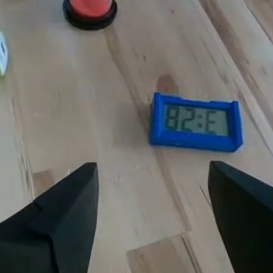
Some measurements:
I'm curious how long the small blue digital clock at 194,124 is.
A: 62 millimeters
B: 37 millimeters
-> A: 62 millimeters
Let's figure out how wide the small blue digital clock at 194,124 is.
A: 34 millimeters
B: 18 millimeters
-> A: 34 millimeters
How far into the scene is the small blue digital clock at 194,124, counting from the camera?
A: 216 millimeters
B: 118 millimeters
C: 396 millimeters
-> A: 216 millimeters
